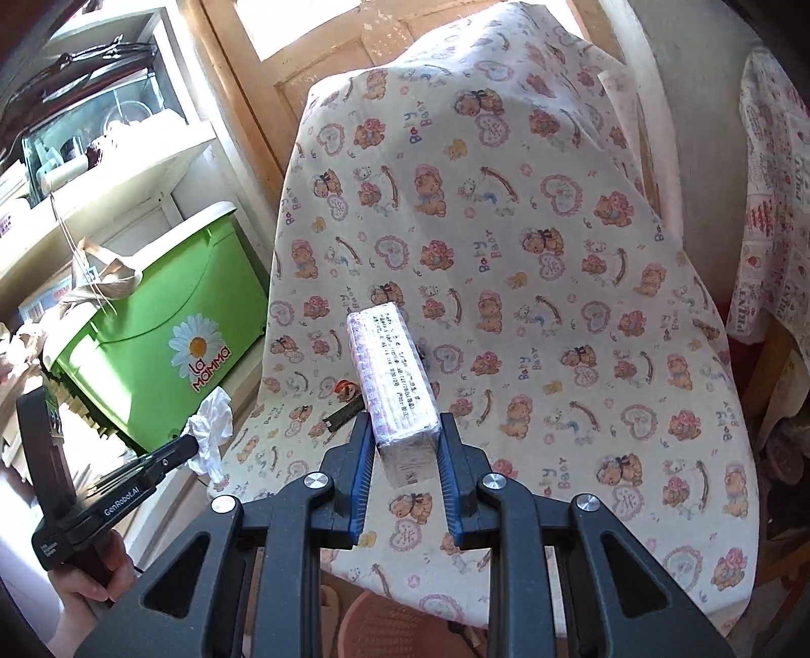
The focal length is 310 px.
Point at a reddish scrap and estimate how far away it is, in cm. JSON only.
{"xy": [346, 388], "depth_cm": 36.4}
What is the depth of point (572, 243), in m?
0.23
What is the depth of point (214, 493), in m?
0.31
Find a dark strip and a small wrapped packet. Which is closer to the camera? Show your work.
Dark strip: pixel (345, 418), depth ≈ 33.7 cm
Small wrapped packet: pixel (393, 380), depth ≈ 12.0 cm
Depths: 12.0 < 33.7
Answer: small wrapped packet
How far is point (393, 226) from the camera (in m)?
0.28
